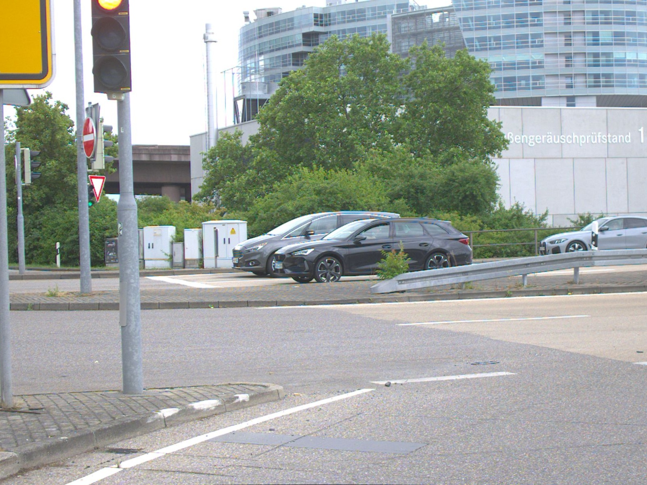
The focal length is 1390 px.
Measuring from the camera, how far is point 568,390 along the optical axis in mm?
12411

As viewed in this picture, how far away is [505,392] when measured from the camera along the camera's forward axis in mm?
12325

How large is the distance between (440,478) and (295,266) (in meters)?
23.2

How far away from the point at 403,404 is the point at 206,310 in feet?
38.5

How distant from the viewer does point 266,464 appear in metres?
8.47

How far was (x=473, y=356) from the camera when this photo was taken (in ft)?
50.4

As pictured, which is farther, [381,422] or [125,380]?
[125,380]

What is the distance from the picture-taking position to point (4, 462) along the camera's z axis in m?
7.74

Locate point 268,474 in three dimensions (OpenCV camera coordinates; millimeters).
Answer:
(-323, 1351, 8110)

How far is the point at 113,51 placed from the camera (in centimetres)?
1087

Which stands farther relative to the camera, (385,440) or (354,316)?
(354,316)

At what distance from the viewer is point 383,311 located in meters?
22.4

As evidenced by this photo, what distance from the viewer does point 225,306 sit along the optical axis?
23.4 m

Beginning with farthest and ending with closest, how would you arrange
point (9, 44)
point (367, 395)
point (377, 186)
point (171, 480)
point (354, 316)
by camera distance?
point (377, 186), point (354, 316), point (367, 395), point (9, 44), point (171, 480)

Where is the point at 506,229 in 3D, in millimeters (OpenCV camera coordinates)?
(6916, -488, 52429)

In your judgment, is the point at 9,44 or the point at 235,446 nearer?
the point at 235,446

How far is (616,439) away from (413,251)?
1580 centimetres

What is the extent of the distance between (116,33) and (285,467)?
4057 millimetres

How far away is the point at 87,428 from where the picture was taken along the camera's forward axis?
30.9 ft

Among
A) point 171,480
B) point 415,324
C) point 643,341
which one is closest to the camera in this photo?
point 171,480

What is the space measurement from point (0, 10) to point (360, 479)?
6.26 meters

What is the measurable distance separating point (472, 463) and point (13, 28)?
462 centimetres

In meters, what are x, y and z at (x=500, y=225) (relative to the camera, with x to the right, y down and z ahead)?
(6.76, -0.63, 52.93)
